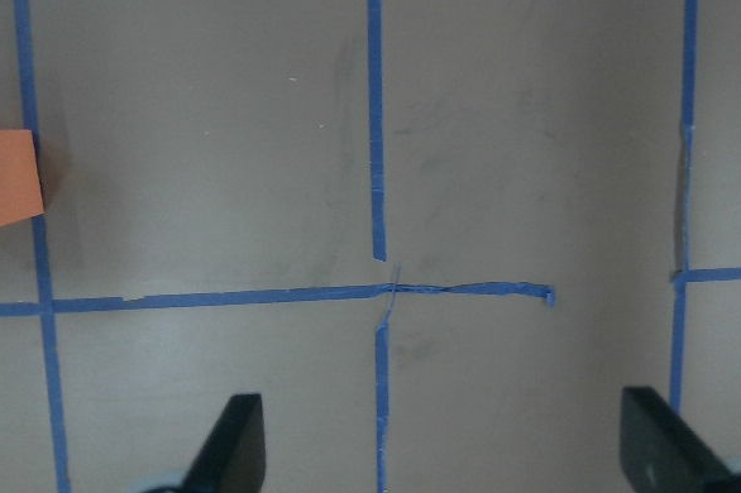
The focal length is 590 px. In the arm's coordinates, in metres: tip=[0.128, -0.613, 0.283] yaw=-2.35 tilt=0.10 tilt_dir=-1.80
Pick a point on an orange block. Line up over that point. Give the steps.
Orange block: at (14, 187)
Spot straight below the gripper: (383, 250)
Error right in the picture ≈ -0.243 m
Error up in the picture ≈ 0.054 m
Picture right, in the arm's axes = (cos(yaw), sin(yaw)) = (cos(-2.35), sin(-2.35)) = (-0.703, -0.711)
Picture up, in the arm's axes = (-sin(yaw), cos(yaw)) = (0.711, -0.703)
Move = error right × picture right + error up × picture up = -0.243 × (-0.703, -0.711) + 0.054 × (0.711, -0.703) = (0.209, 0.135) m
Goal = tip + move = (0.128, -0.613) + (0.209, 0.135) = (0.337, -0.478) m
Length of the move = √(0.209² + 0.135²) = 0.249 m
Lined up to begin with (within 0.02 m)? 0.249 ≥ 0.02, so no
